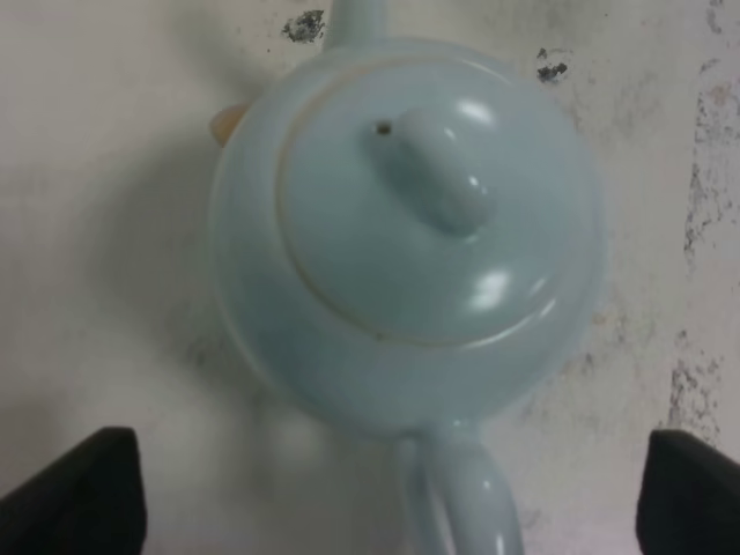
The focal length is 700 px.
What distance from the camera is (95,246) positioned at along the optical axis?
0.558 feet

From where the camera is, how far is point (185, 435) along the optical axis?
0.161 meters

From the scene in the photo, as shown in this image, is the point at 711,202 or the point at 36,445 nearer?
the point at 36,445

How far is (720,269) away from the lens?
190 mm

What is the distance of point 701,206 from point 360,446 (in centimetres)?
11.4

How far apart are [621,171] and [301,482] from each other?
118 millimetres

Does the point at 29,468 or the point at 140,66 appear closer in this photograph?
the point at 29,468

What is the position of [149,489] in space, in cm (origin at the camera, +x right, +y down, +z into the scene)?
(-4.9, 4.7, 15.7)

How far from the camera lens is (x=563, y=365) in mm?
178

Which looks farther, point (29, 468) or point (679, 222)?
point (679, 222)

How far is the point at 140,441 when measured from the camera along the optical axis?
0.159 metres

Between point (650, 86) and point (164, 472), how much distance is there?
0.544ft

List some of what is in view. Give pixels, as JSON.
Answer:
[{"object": "loop handle", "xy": [457, 509]}]

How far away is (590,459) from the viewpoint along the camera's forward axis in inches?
6.78

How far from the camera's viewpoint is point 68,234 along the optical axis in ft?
0.557

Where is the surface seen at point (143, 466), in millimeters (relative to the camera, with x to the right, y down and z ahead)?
(-50, 42, 158)

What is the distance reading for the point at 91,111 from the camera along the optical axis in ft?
0.588

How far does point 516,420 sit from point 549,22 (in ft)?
0.374
